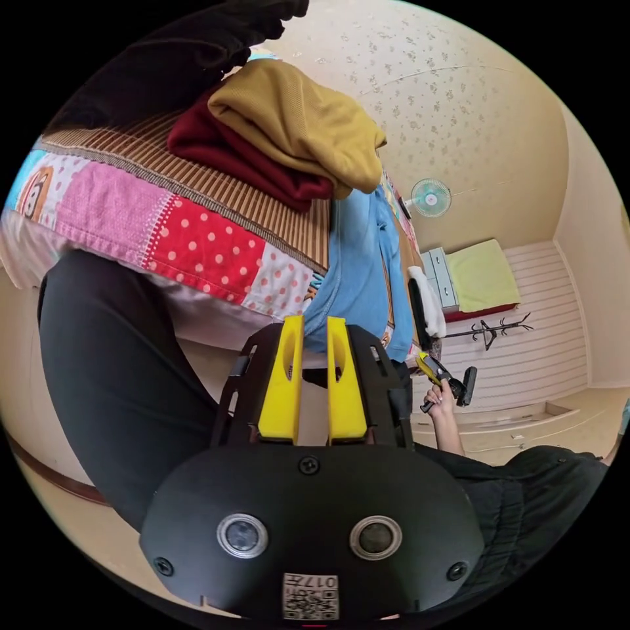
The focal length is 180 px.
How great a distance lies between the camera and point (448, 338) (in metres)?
2.591

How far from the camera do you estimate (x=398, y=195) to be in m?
1.631

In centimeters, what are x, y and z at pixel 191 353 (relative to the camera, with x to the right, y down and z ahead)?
(-65.5, 16.3, 82.7)

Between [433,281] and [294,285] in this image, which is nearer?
[294,285]

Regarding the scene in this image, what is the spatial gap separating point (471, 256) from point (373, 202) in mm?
2537

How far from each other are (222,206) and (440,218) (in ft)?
9.027

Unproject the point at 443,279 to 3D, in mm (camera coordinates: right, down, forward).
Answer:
(1842, -624, 2324)

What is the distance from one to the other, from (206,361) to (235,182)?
2.965 feet

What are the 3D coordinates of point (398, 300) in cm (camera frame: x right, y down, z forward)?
(33.6, -8.7, 73.2)

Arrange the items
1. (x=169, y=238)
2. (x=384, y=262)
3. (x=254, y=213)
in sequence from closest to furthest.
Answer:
1. (x=169, y=238)
2. (x=254, y=213)
3. (x=384, y=262)

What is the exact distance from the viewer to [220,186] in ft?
0.675

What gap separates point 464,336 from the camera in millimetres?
2407

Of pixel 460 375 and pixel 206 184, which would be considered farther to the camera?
pixel 460 375

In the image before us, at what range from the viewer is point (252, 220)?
0.236 metres

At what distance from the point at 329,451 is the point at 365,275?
1.626 ft

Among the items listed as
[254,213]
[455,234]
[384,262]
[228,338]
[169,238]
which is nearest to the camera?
[169,238]

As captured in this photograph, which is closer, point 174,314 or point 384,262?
point 174,314

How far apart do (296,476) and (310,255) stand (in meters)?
0.328

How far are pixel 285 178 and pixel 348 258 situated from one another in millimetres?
242

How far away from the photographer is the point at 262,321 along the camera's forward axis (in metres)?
0.316

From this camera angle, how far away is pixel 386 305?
588 mm

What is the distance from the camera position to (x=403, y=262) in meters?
1.019

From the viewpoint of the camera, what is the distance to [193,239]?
183mm
